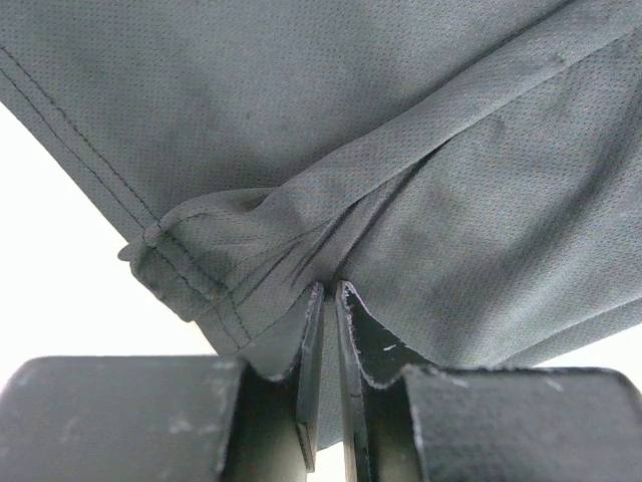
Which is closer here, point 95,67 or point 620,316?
point 95,67

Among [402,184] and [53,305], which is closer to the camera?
[402,184]

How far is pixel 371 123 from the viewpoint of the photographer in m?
0.125

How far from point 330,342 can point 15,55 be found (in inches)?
5.62

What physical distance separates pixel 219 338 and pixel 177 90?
93mm

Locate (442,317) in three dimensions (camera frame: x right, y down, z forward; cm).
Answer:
(4.4, 2.8, 14.6)

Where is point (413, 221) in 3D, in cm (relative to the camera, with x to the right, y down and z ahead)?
(2.9, -0.7, 13.1)

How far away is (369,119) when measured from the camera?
0.409 ft

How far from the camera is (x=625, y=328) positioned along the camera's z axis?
14.7 centimetres

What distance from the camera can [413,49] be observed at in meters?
0.116

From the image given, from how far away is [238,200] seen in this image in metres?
0.125

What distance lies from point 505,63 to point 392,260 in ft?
0.229

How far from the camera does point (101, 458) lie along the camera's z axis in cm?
3.0

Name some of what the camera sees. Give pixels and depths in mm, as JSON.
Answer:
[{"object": "black cloth", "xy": [401, 151], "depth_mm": 116}]

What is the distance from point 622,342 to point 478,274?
7.3cm

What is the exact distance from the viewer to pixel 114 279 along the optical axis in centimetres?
15.3

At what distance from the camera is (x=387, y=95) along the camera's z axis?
0.398 feet
